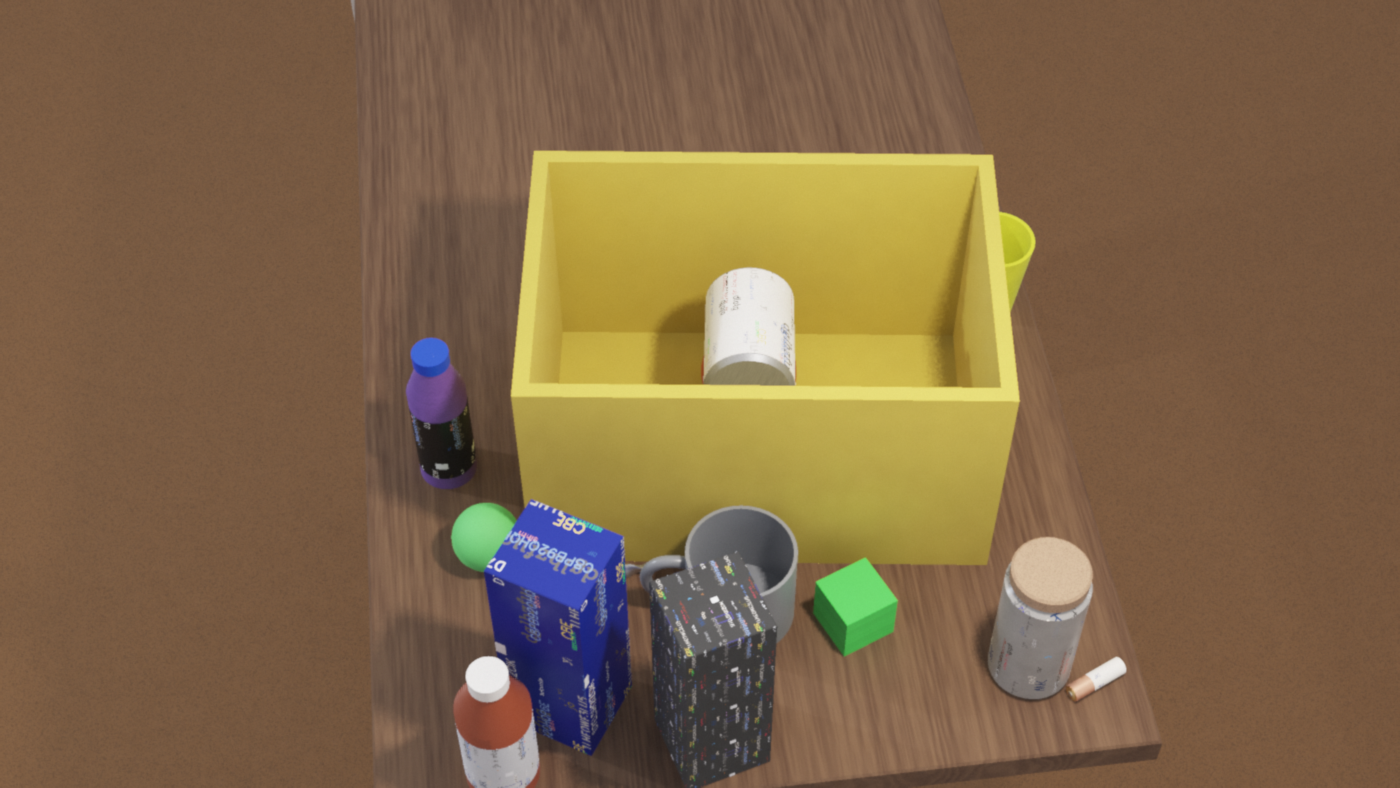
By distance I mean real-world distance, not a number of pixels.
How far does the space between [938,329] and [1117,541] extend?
1.067m

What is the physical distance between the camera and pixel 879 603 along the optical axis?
1.584 metres

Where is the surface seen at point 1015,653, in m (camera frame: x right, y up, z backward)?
(0.243, -0.200, -1.537)

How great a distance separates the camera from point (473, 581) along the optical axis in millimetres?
1654

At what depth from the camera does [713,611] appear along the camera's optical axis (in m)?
1.402

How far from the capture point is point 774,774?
1.543 m

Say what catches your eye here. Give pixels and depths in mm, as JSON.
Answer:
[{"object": "jar", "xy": [1040, 617], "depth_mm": 1488}, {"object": "box", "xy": [563, 621], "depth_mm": 1409}]

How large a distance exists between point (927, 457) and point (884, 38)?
669 mm

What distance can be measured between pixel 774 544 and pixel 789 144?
0.512 meters

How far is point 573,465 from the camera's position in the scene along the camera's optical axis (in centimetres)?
156.2

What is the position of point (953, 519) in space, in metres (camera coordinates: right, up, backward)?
(0.205, -0.101, -1.612)

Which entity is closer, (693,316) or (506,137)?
(693,316)

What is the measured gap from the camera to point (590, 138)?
197.9 cm

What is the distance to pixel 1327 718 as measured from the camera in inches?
102.44

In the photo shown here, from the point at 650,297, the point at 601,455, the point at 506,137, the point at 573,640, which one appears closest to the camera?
the point at 573,640

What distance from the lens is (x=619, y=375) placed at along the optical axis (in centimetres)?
178.7

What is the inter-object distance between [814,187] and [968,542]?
0.321m

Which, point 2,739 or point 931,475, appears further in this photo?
point 2,739
